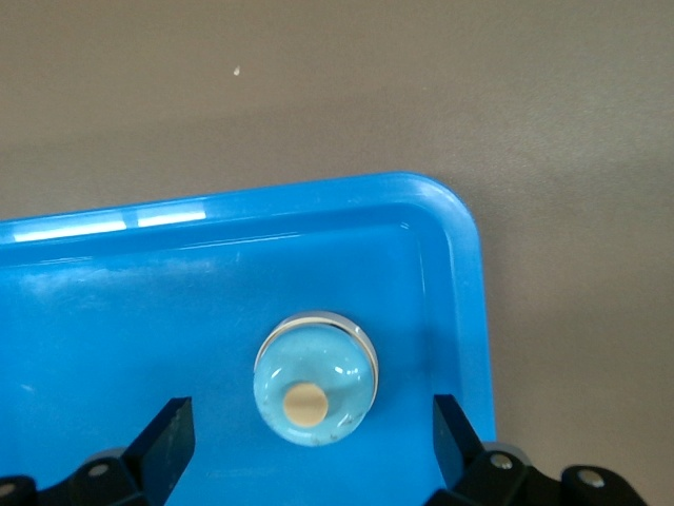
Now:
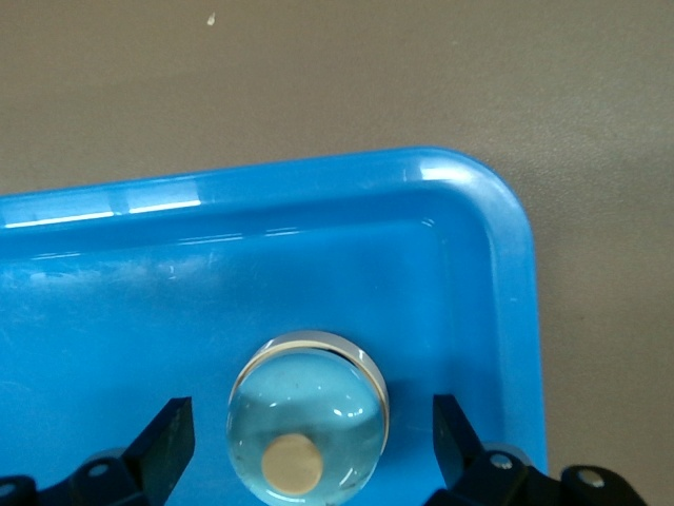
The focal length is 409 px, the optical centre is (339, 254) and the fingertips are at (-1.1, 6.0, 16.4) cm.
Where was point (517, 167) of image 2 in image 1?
[474, 182]
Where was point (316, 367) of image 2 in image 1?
[321, 337]
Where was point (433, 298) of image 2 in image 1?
[410, 285]
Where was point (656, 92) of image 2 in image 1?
[576, 125]
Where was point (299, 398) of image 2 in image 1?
[309, 359]
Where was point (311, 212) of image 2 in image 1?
[314, 220]
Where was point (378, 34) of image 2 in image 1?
[366, 81]
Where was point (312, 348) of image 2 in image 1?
[318, 323]
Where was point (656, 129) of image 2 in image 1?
[578, 153]
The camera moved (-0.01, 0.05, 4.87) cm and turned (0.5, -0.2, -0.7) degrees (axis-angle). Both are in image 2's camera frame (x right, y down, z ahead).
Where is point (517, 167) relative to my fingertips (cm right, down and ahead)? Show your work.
In image 1: (474, 182)
Lens distortion: small
Corrected for the turn = (474, 182) rotated by (-0.5, 0.2, 0.7) degrees = (476, 187)
Parallax in x = 476 − 517 = -41 px
Pixels from centre = 476 − 339 = 137 px
Depth = (focal length × move right − pixels from centre × move ahead) ÷ parallax = (409 × (-0.01) − 137 × 4.87) ÷ (-41) = (-4.09 − 667.19) ÷ (-41) = -671.28 ÷ (-41) = 16.4 cm
Right of the camera = (x − centre x) × depth ÷ focal length = (517 − 339) × 16.4 ÷ 409 = 7.1 cm
Down from the camera = (y − centre y) × depth ÷ focal length = (167 − 254) × 16.4 ÷ 409 = -3.5 cm
Offset = (right, down, depth) − fingertips = (7.1, -3.5, 16.4) − (-1.1, 6.0, 16.4) = (8.2, -9.5, 0.0) cm
Between the fingers? no
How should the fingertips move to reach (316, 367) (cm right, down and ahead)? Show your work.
In image 1: (321, 337)
Lens distortion: small
Corrected for the turn = (321, 337) rotated by (-0.5, 0.2, 0.7) degrees = (321, 340)
Parallax in y = 340 − 367 = -27 px
Pixels from centre = 340 − 254 = 86 px
Depth = (focal length × move down − pixels from centre × move ahead) ÷ parallax = (409 × 0.05 − 86 × 4.87) ÷ (-27) = (20.45 − 418.82) ÷ (-27) = -398.37 ÷ (-27) = 14.8 cm
Right of the camera = (x − centre x) × depth ÷ focal length = (316 − 339) × 14.8 ÷ 409 = -0.8 cm
Down from the camera = (y − centre y) × depth ÷ focal length = (367 − 254) × 14.8 ÷ 409 = 4.1 cm
Offset = (right, down, depth) − fingertips = (-0.8, 4.1, 14.8) − (-1.1, 6.0, 16.4) = (0.3, -1.9, -1.6) cm
Between the fingers? no
